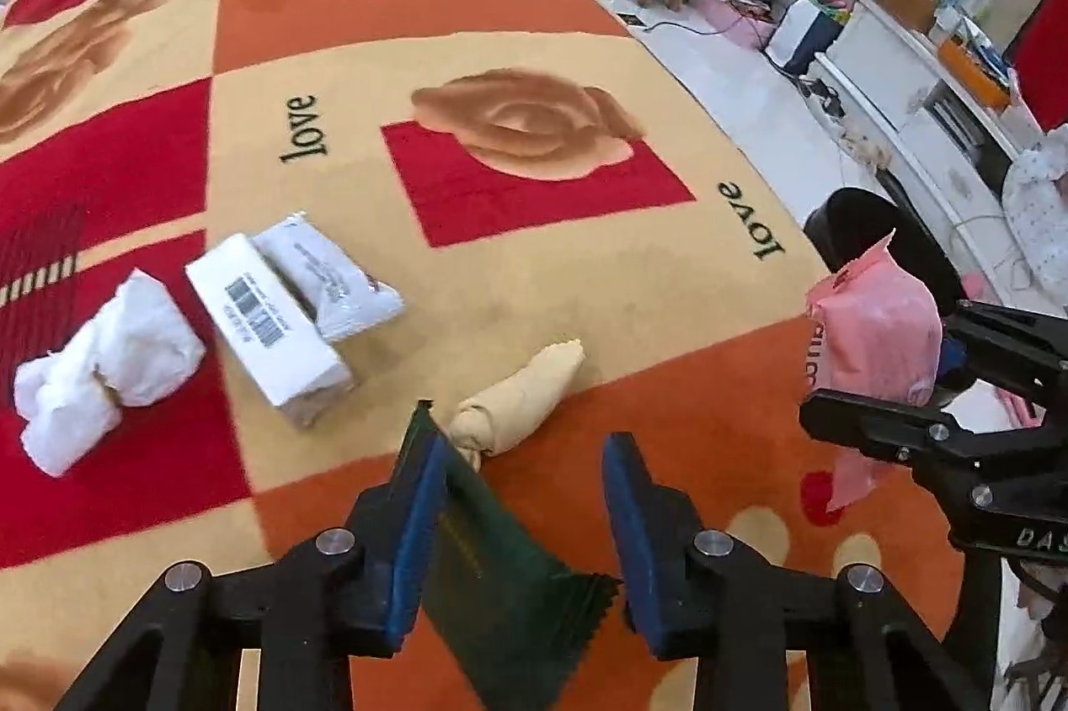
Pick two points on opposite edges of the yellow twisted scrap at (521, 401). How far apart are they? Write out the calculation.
True size ≈ 2.1 cm
Edge pixels: (506, 378), (539, 427)
Size in the image = √((539 - 506)² + (427 - 378)²) = 59 px
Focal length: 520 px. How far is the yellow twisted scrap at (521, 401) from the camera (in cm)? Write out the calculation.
Depth = focal length · true size / size in the image = 520 · 2.1 / 59 = 18.5 cm
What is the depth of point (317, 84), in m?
0.272
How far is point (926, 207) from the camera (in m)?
1.261
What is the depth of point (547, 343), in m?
0.214
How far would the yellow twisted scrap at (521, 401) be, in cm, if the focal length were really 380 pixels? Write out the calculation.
Depth = focal length · true size / size in the image = 380 · 2.1 / 59 = 13.5 cm
